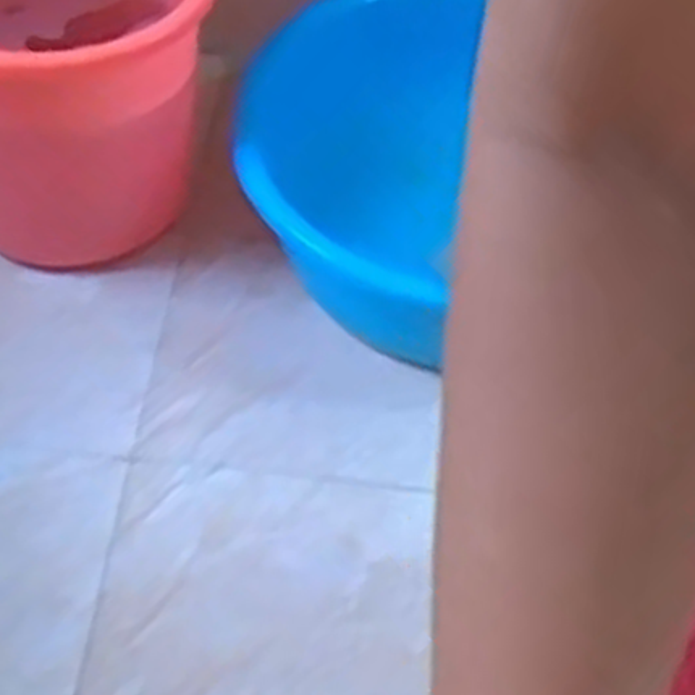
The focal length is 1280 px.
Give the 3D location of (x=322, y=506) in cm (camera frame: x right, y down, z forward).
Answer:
(-2.3, 14.2, 115.2)

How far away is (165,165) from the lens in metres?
1.297

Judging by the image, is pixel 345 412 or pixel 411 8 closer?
pixel 345 412

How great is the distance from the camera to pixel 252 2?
4.906ft

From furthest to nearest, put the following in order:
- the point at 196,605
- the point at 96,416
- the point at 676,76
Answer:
the point at 96,416 → the point at 196,605 → the point at 676,76

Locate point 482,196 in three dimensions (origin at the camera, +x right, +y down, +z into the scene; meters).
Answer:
(0.033, -0.037, 0.312)

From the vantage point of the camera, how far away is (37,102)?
42.65 inches

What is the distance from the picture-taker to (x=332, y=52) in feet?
4.321

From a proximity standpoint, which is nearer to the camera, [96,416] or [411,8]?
[96,416]

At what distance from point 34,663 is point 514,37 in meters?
0.873

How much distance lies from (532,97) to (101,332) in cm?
101.6

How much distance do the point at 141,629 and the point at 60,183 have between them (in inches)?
16.48

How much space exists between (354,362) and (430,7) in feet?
1.296

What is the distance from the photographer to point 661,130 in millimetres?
285

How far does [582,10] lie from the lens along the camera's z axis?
0.280 meters

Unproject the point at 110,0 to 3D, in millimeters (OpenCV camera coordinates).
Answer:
(-249, -364, 1319)

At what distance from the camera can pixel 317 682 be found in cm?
105.4

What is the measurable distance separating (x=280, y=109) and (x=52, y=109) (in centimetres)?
24.9

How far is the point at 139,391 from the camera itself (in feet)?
4.016

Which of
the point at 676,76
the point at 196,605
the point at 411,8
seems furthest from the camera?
the point at 411,8

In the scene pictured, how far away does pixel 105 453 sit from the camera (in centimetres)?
118.1

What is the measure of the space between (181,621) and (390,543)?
0.193m

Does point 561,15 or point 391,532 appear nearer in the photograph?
point 561,15
